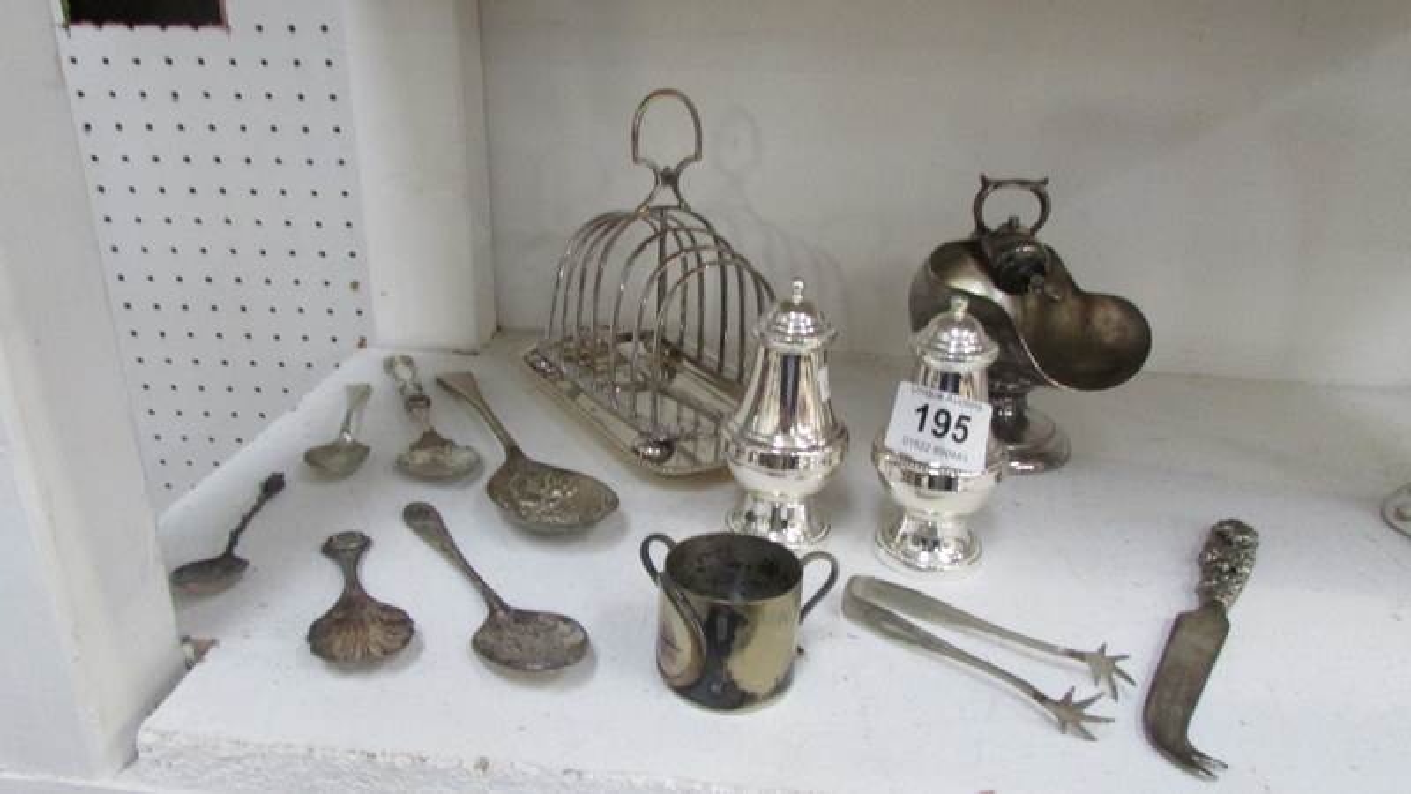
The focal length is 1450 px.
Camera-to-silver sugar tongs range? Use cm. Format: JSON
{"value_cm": 65.8}
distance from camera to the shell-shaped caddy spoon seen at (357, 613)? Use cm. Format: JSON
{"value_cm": 64.2}
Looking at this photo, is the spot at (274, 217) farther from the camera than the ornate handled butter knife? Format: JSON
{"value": true}
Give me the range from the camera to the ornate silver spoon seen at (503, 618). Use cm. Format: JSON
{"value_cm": 64.4}
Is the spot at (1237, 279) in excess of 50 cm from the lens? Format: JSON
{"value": true}
